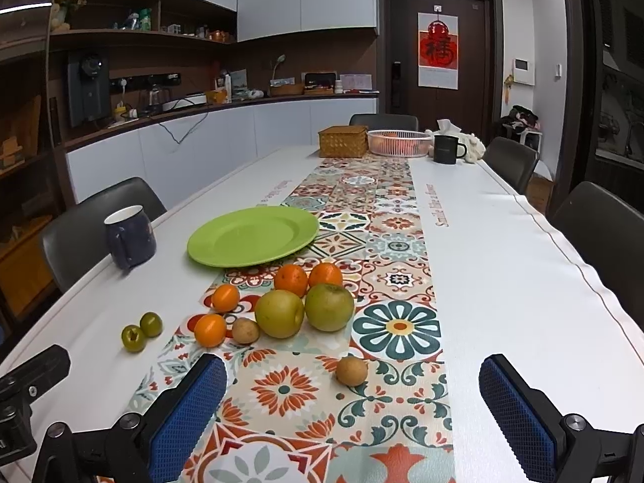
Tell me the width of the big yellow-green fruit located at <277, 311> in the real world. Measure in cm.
4.8 centimeters wide.
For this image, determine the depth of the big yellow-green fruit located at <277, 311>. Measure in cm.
Maybe 28.1 centimeters.
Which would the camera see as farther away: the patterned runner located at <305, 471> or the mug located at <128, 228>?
I think the mug.
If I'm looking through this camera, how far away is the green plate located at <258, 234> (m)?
The depth is 0.507 meters.
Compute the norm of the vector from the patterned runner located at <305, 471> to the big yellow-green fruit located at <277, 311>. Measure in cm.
Close to 14.7 centimeters.
